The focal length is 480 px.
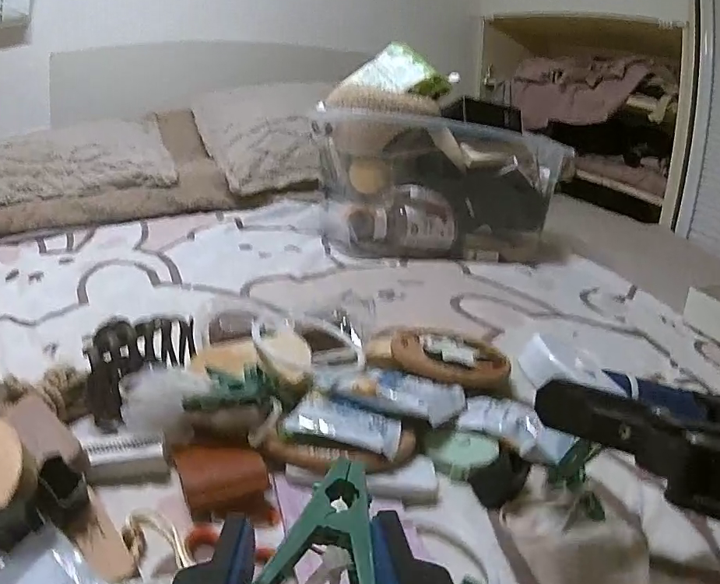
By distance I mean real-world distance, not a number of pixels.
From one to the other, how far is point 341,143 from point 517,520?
550 millimetres

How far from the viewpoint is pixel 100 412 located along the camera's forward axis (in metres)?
0.270

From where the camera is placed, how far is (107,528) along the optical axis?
182 mm

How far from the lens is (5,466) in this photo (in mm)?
178

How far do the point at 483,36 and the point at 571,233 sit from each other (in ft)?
3.386

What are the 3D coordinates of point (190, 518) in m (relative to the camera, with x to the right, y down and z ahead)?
(-0.087, 0.114, 0.214)

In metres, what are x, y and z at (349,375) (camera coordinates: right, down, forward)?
(-0.007, 0.055, 0.311)

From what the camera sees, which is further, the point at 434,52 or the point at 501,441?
the point at 434,52

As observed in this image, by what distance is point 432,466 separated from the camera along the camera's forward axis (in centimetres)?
26.2

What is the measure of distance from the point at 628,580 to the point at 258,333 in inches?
10.74

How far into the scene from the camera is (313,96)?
45.48 inches

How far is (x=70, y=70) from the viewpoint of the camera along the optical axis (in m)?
1.009

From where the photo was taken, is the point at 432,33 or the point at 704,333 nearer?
the point at 704,333

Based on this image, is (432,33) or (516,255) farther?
(432,33)

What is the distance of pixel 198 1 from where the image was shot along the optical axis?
1.108 meters

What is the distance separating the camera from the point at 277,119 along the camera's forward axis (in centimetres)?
103.0

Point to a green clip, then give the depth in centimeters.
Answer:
(339, 533), 10.9 centimeters

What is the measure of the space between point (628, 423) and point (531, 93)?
1569mm
